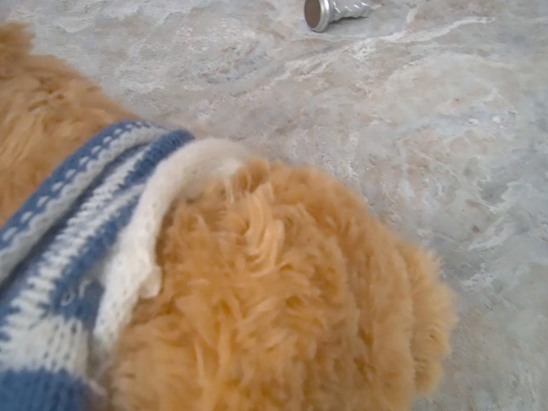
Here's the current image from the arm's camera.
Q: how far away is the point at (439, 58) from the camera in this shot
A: 0.314 m
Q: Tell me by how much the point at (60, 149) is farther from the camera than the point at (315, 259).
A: 0.020 m
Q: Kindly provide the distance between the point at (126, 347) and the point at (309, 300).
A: 0.036 m
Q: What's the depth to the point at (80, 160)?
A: 0.082 m
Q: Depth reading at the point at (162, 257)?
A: 0.072 m
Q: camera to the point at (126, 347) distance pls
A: 0.064 m
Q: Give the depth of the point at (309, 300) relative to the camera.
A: 0.073 m
